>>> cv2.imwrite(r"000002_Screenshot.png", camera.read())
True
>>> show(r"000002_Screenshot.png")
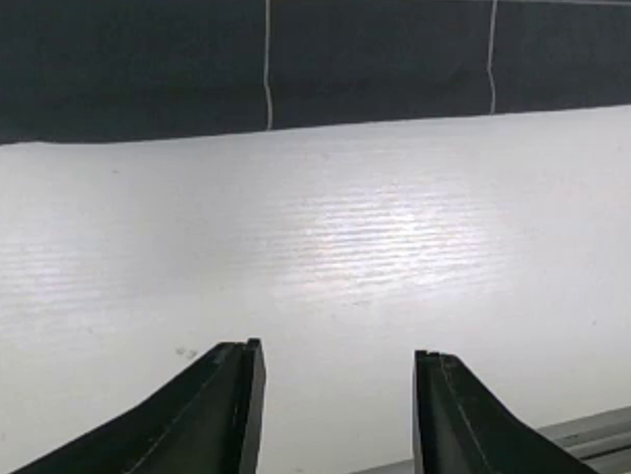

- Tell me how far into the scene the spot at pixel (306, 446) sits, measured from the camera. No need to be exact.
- 0.39 metres, roughly.
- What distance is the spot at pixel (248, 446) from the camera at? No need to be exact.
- 0.15 metres, roughly.
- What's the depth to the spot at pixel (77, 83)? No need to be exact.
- It's roughly 0.28 metres from the lens.
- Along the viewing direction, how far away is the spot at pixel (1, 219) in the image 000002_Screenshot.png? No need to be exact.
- 0.30 metres.
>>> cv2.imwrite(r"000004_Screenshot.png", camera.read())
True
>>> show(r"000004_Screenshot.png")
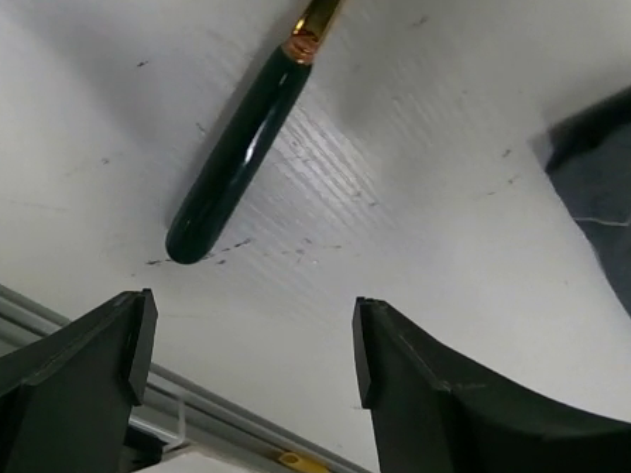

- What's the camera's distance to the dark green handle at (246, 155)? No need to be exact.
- The camera is 0.15 metres from the dark green handle at (246, 155).
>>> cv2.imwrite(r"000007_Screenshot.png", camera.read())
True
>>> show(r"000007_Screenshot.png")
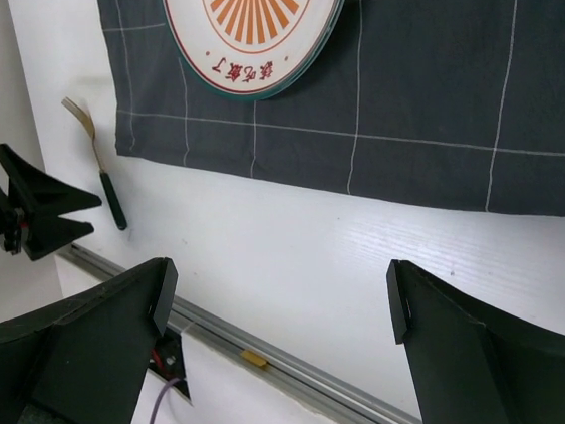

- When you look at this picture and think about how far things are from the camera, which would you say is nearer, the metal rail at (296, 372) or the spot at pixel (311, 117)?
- The spot at pixel (311, 117) is closer to the camera.
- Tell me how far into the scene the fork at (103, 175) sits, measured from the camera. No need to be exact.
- Roughly 0.55 metres.
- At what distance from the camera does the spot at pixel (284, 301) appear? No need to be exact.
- The depth is 0.38 metres.
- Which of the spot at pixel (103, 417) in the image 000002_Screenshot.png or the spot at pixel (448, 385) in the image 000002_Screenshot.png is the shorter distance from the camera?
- The spot at pixel (448, 385) in the image 000002_Screenshot.png is the nearer one.
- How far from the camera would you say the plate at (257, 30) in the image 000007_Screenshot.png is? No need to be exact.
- That's 0.31 metres.
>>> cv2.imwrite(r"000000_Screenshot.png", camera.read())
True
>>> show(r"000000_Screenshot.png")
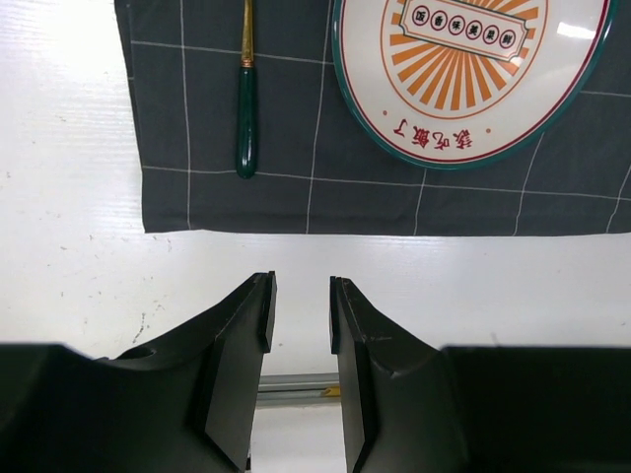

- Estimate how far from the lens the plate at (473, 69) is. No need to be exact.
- Roughly 0.29 metres.
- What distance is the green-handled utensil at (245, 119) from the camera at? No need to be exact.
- I'd say 0.29 metres.
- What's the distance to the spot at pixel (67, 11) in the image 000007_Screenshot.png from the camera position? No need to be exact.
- It's roughly 0.51 metres from the lens.
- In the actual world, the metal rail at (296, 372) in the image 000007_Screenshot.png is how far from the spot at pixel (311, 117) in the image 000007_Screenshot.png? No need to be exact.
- Looks like 0.26 metres.
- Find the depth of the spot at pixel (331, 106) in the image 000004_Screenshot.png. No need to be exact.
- It's roughly 0.15 metres from the lens.
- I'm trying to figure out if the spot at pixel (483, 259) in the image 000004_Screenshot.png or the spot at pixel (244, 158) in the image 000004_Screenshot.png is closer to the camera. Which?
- Pretty sure it's the spot at pixel (244, 158) in the image 000004_Screenshot.png.
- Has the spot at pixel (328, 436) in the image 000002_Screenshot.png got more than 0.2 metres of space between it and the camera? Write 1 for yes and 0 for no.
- 1
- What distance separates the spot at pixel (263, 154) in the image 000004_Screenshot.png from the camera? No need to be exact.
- Roughly 0.16 metres.
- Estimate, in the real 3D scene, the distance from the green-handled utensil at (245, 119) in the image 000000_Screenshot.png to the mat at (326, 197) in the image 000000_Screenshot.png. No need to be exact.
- I get 0.09 metres.
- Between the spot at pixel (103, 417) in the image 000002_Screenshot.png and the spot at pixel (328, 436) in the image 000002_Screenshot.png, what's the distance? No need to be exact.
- They're about 0.11 metres apart.
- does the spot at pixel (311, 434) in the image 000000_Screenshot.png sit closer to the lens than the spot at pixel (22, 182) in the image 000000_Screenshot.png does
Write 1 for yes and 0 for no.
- 0
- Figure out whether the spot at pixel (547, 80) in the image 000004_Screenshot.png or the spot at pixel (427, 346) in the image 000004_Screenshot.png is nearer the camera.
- The spot at pixel (427, 346) in the image 000004_Screenshot.png.
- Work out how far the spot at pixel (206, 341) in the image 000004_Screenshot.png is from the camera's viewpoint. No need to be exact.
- Estimated at 0.24 metres.
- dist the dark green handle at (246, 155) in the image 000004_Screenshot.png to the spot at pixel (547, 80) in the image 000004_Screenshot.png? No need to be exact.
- Roughly 0.08 metres in a straight line.
